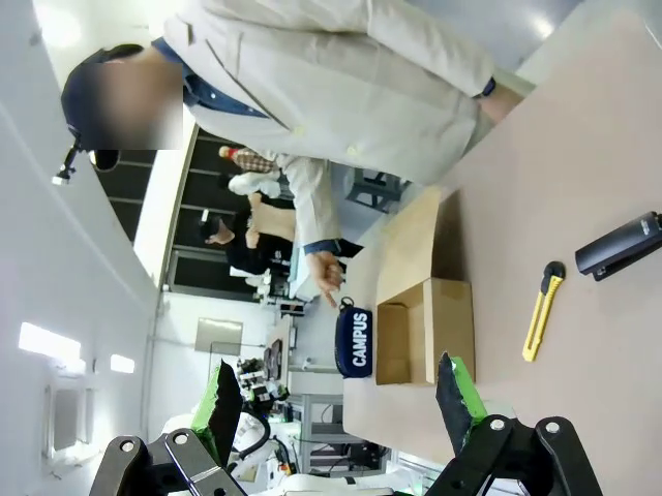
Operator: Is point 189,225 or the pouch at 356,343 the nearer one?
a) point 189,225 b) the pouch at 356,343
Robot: b)
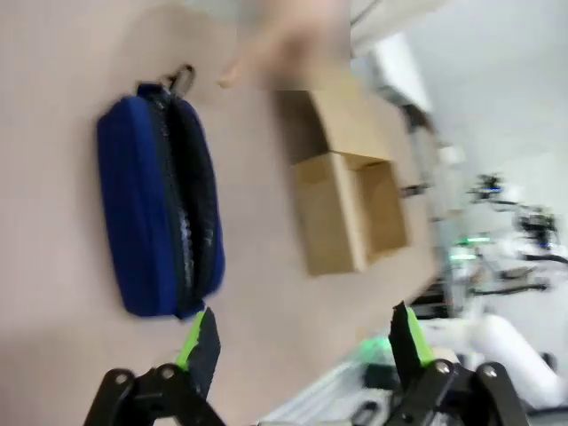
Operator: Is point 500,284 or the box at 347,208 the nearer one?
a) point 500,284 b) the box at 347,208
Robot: b)
